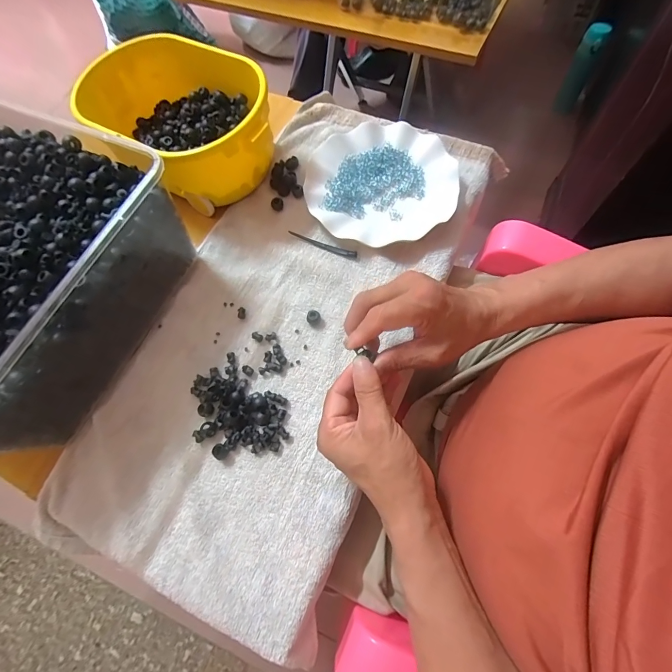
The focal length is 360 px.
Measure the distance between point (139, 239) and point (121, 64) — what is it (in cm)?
29.1

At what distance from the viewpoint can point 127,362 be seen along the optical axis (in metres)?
0.399

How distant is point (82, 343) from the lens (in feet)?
1.093

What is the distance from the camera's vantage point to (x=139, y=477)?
363mm

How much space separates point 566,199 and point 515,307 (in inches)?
32.44

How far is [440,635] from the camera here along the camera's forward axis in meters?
0.250

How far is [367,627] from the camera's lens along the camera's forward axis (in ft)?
1.104

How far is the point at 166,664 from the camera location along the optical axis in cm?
71.3

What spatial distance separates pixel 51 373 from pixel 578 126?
1.512 metres

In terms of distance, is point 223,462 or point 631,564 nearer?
point 631,564

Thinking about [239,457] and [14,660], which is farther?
[14,660]

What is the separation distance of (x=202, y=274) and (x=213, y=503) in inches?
9.99

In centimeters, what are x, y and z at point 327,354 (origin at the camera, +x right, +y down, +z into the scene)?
(-0.9, 2.0, 39.2)

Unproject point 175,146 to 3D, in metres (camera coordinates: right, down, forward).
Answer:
(-0.202, -0.239, 0.459)

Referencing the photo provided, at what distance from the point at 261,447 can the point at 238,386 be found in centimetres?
6.8

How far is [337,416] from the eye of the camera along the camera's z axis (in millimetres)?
309

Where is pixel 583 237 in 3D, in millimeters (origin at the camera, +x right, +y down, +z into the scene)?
(417, -165, 614)

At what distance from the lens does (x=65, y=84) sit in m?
1.789

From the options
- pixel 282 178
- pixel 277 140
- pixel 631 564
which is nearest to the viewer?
pixel 631 564

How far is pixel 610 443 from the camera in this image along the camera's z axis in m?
0.231

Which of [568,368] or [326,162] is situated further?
[326,162]

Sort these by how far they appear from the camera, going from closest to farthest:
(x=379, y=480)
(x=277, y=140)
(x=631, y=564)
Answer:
(x=631, y=564) → (x=379, y=480) → (x=277, y=140)

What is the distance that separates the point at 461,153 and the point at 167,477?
50.9 cm
